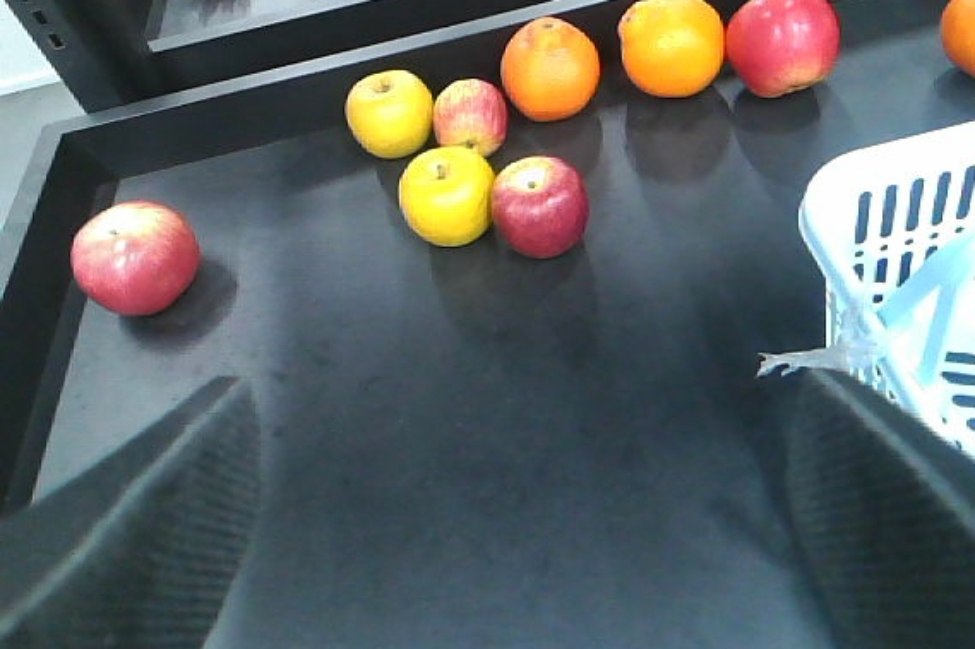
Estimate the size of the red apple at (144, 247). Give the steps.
Real span ≈ 9.0 cm
Edge pixels: (94, 298), (178, 214)
Span in pixels = √((178 - 94)² + (298 - 214)²) = 119 px
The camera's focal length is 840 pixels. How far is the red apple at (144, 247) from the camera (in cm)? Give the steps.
Depth = focal length · real span / span in pixels = 840 · 9.0 / 119 = 63.5 cm
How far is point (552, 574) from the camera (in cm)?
50.8
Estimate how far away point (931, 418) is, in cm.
38.2
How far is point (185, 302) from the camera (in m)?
0.71
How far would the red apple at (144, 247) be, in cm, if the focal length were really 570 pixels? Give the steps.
Depth = focal length · real span / span in pixels = 570 · 9.0 / 119 = 43.1 cm
